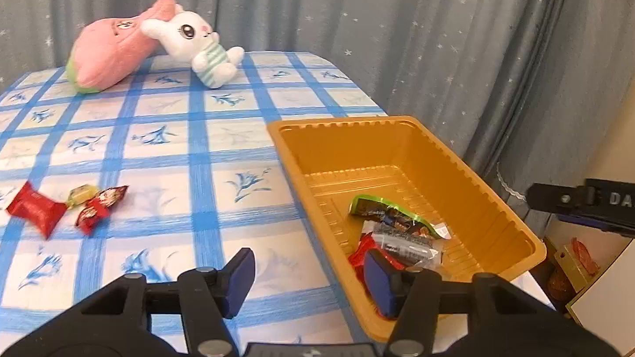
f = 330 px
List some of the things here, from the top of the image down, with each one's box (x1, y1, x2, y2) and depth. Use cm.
- white rabbit plush toy: [140, 5, 244, 89]; 47.1 cm
- orange plastic tray: [268, 116, 546, 341]; 40.2 cm
- red candy packet: [6, 182, 67, 239]; 24.9 cm
- yellow wrapped candy: [66, 184, 100, 209]; 29.0 cm
- red candy packet: [75, 186, 128, 236]; 27.9 cm
- green black snack packet: [349, 195, 441, 239]; 32.3 cm
- red candy packet: [348, 234, 405, 286]; 27.4 cm

